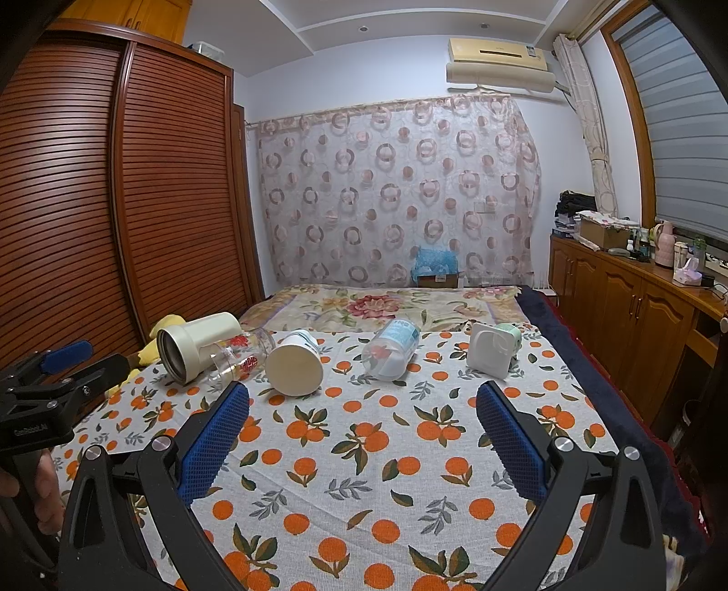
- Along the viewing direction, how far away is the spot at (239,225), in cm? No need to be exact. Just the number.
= 137
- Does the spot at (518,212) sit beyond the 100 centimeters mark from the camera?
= Yep
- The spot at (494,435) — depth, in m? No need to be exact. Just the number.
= 0.09
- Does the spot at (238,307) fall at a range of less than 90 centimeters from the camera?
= Nope
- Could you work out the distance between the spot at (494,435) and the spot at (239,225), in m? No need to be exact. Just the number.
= 1.55
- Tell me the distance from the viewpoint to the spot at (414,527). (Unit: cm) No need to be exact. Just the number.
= 16
